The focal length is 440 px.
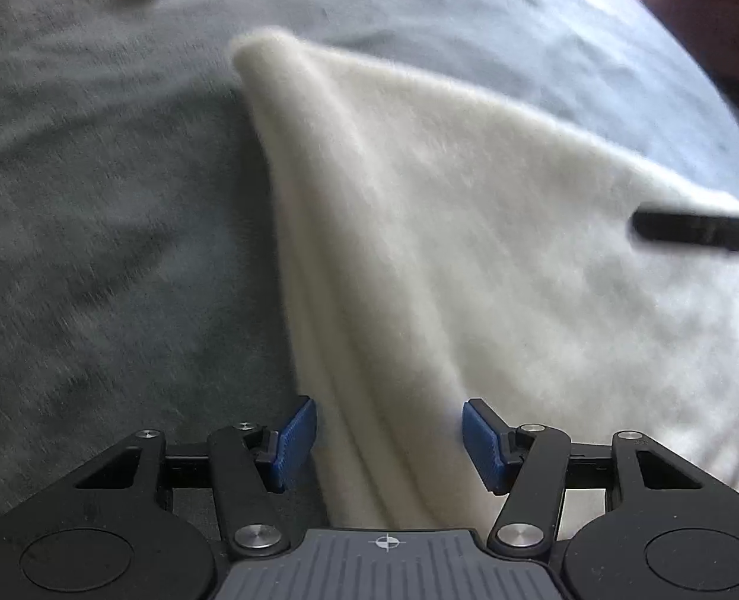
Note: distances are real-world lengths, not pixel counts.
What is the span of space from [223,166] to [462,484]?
0.541ft

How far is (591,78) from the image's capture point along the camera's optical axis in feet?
1.195

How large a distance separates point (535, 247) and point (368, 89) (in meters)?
0.106

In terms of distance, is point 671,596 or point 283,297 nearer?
point 671,596

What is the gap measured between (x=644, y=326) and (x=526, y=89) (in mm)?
203

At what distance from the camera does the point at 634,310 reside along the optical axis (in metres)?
0.217

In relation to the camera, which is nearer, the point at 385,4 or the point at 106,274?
the point at 106,274

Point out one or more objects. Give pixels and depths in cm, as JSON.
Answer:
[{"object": "white fluffy garment", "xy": [481, 268], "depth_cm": 18.0}, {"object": "grey bedspread", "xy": [61, 245], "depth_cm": 14.7}]

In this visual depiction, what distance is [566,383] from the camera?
7.27 inches

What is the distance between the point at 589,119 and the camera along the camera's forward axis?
1.065 ft

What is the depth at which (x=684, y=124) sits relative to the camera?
442 mm

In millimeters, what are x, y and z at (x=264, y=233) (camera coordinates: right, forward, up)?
(-45, 182, 28)

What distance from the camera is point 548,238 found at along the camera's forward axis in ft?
0.669

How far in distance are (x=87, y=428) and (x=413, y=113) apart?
18.1 centimetres

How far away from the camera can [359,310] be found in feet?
0.484

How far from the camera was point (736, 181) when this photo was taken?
0.466m

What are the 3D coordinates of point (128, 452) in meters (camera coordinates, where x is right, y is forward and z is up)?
(-0.053, 0.081, -0.033)
